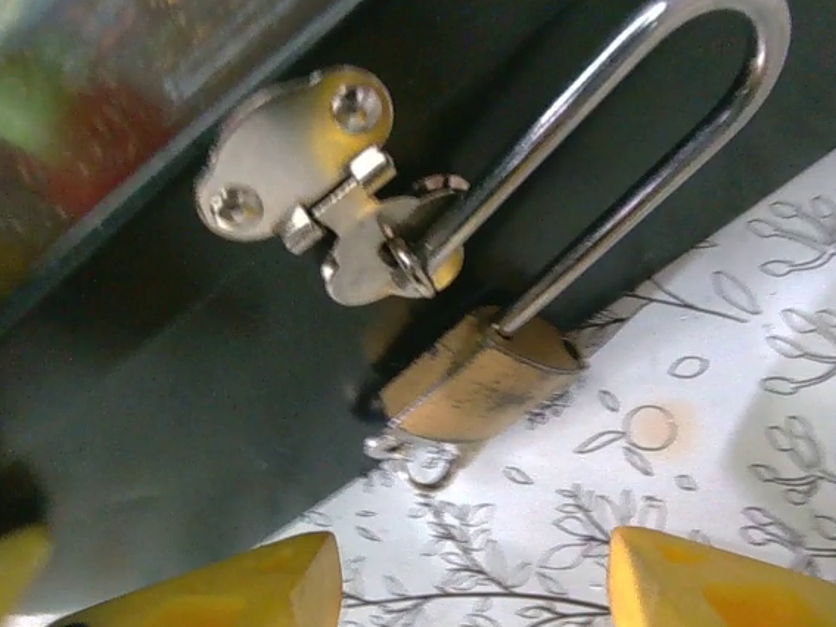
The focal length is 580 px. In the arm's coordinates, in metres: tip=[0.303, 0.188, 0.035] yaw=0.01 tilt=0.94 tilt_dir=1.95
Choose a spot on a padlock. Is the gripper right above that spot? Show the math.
Padlock: at (478, 382)
Spot straight below the gripper: (524, 564)
Gap right in the image ≈ 0.005 m (as if seen from straight overhead; perspective puts the point's pixel left of the landing spot)
Gap up in the image ≈ 0.027 m
Image right, in the arm's axes = (cos(yaw), sin(yaw)) = (cos(0.01), sin(0.01)) = (1.000, 0.010)
Image up, in the arm's axes = (-sin(yaw), cos(yaw)) = (-0.010, 1.000)
Move = gap right × image right + gap up × image up = 0.005 × (1.000, 0.010) + 0.027 × (-0.010, 1.000) = (0.005, 0.027) m
Goal = tip + move = (0.303, 0.188) + (0.005, 0.027) = (0.308, 0.215) m
Length of the move = √(0.005² + 0.027²) = 0.027 m
Lined up (within 0.02 m)? 0.027 ≥ 0.02, so no
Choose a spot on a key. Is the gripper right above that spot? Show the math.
Key: at (412, 456)
Spot straight below the gripper: (524, 564)
Gap right in the image ≈ -0.025 m
Gap up in the image ≈ 0.023 m
Image right, in the arm's axes = (cos(yaw), sin(yaw)) = (cos(0.01), sin(0.01)) = (1.000, 0.010)
Image up, in the arm's axes = (-sin(yaw), cos(yaw)) = (-0.010, 1.000)
Move = gap right × image right + gap up × image up = -0.025 × (1.000, 0.010) + 0.023 × (-0.010, 1.000) = (-0.025, 0.023) m
Goal = tip + move = (0.303, 0.188) + (-0.025, 0.023) = (0.278, 0.211) m
Length of the move = √((-0.025)² + 0.023²) = 0.034 m
Lined up (within 0.02 m)? 0.034 ≥ 0.02, so no
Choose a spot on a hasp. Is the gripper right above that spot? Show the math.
Hasp: at (308, 179)
Spot straight below the gripper: (524, 564)
Gap right in the image ≈ 0.004 m
Gap up in the image ≈ 0.039 m
Image right, in the arm's axes = (cos(yaw), sin(yaw)) = (cos(0.01), sin(0.01)) = (1.000, 0.010)
Image up, in the arm's axes = (-sin(yaw), cos(yaw)) = (-0.010, 1.000)
Move = gap right × image right + gap up × image up = 0.004 × (1.000, 0.010) + 0.039 × (-0.010, 1.000) = (0.004, 0.039) m
Goal = tip + move = (0.303, 0.188) + (0.004, 0.039) = (0.307, 0.227) m
Length of the move = √(0.004² + 0.039²) = 0.039 m
Lined up (within 0.02 m)? 0.039 ≥ 0.02, so no
